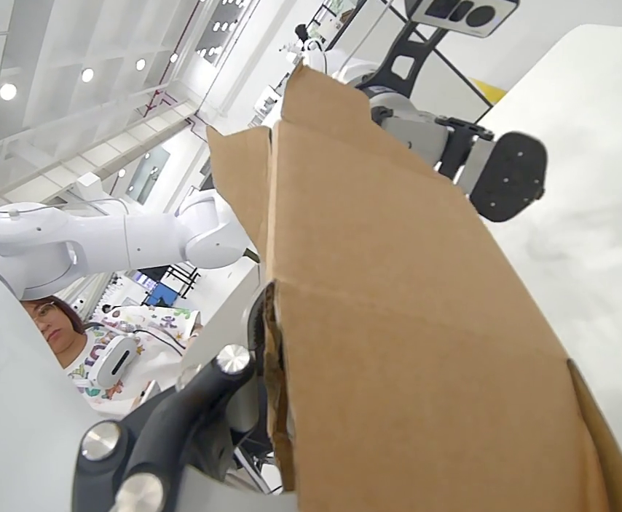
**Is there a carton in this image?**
Yes

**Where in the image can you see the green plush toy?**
No green plush toy in view

